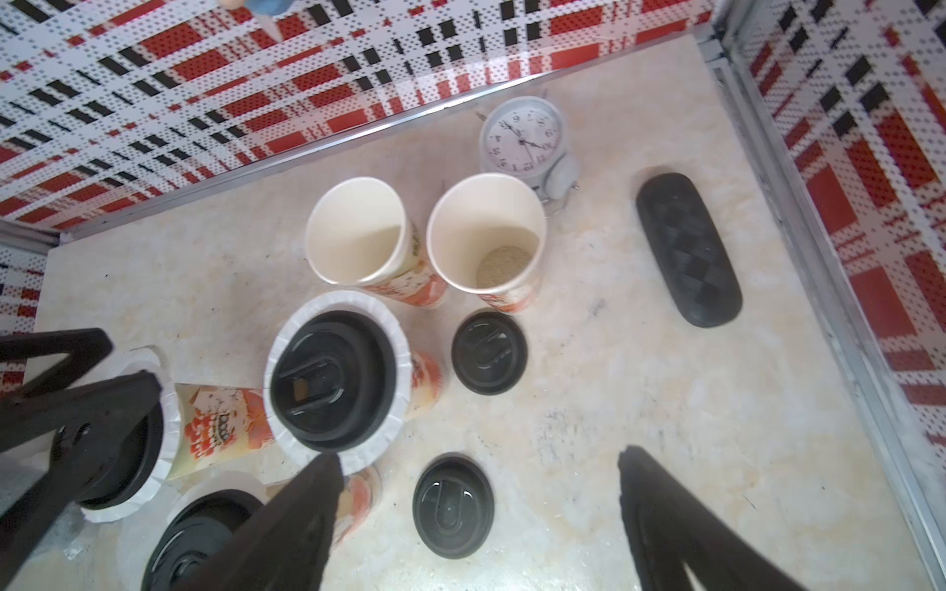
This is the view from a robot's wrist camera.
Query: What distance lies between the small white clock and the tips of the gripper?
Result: I estimate 37.5 cm.
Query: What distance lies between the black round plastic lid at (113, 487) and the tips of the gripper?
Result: I estimate 32.7 cm.
